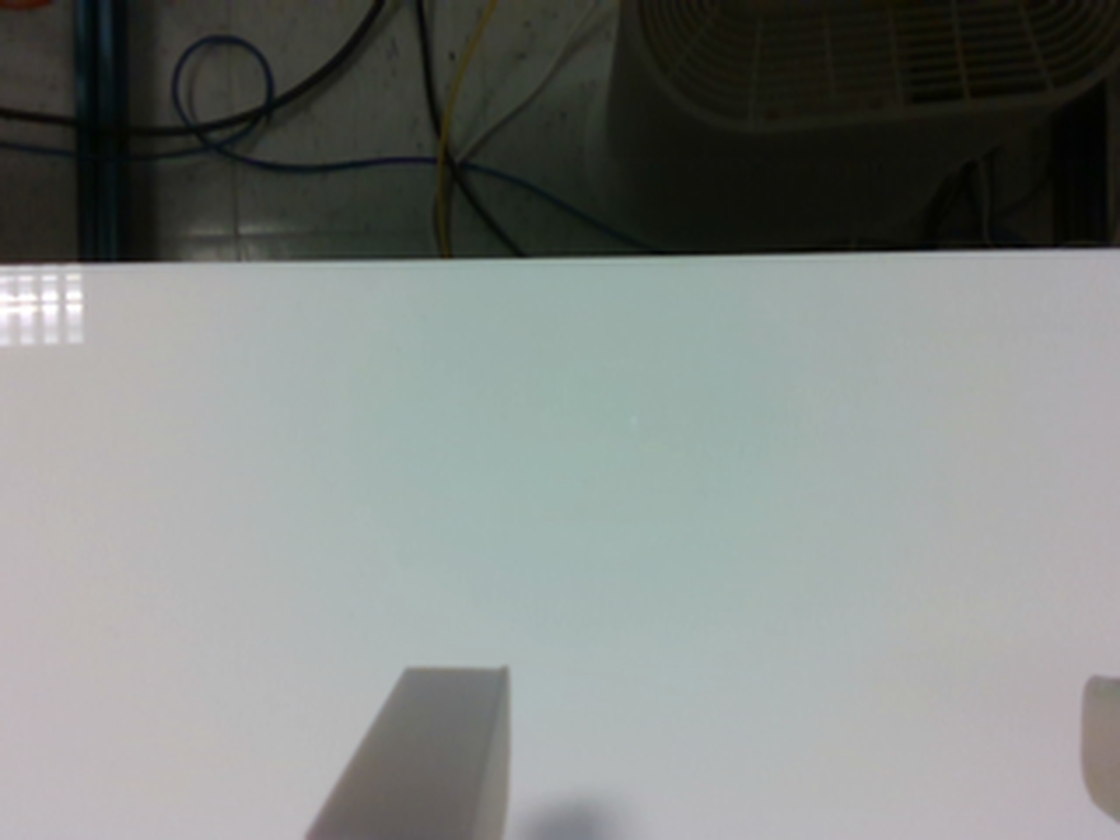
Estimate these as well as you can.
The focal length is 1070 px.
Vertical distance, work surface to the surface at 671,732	0 mm
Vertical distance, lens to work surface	320 mm
